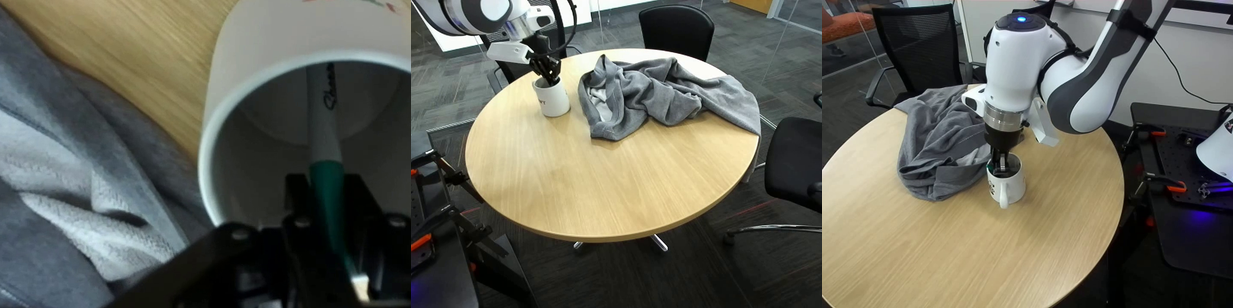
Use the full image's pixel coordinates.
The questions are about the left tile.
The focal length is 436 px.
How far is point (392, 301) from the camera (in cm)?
10.0
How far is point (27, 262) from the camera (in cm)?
24.8
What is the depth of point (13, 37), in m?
0.201
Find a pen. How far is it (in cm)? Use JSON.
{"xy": [323, 120], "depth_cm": 17.2}
